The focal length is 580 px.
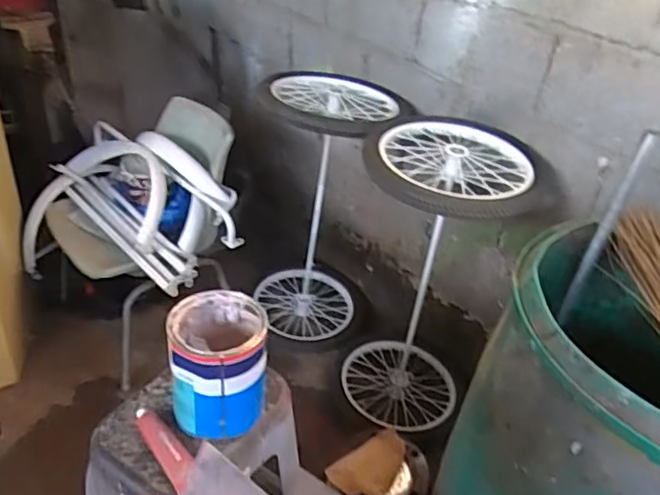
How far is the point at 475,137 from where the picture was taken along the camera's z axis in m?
1.464

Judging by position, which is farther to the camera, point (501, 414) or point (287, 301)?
point (287, 301)

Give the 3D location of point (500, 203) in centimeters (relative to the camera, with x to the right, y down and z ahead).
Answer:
(36.7, -9.4, 123.0)

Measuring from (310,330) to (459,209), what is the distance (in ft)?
3.184

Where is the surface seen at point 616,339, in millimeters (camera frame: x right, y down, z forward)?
(680, 217, 1354)

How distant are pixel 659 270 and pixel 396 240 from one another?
1.068m

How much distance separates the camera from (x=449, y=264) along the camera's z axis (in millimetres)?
1787

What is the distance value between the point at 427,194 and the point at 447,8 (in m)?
0.531

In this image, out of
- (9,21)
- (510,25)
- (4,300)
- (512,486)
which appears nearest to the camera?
(512,486)

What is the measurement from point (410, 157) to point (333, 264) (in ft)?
2.965

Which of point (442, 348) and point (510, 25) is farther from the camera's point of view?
point (442, 348)

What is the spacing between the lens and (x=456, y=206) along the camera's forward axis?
125.4 centimetres

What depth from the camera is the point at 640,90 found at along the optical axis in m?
1.187

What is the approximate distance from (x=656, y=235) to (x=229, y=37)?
180.7cm

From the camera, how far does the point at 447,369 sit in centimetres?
189.2

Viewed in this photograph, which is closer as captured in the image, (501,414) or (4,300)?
(501,414)

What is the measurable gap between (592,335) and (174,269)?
1.101 meters

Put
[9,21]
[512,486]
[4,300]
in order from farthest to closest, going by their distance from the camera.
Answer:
[4,300], [9,21], [512,486]

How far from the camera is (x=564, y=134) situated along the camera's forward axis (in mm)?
1361

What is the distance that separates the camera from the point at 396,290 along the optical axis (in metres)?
2.010

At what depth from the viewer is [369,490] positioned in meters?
1.482

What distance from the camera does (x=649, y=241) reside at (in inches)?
43.00

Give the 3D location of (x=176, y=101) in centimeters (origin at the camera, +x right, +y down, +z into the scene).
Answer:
(-50.2, -48.1, 189.1)
